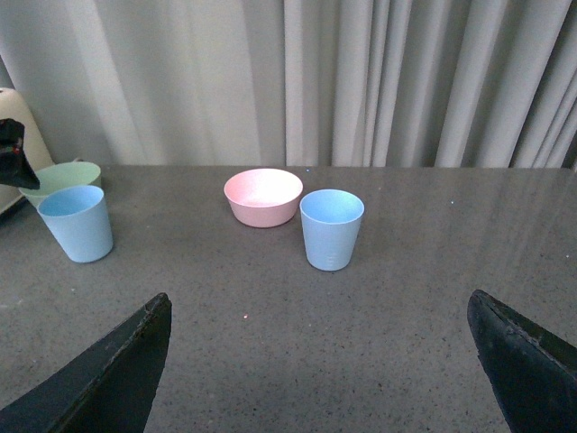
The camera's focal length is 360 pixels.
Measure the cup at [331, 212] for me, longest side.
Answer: 0.103 m
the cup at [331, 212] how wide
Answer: 0.065 m
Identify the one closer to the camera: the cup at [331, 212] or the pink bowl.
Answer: the cup
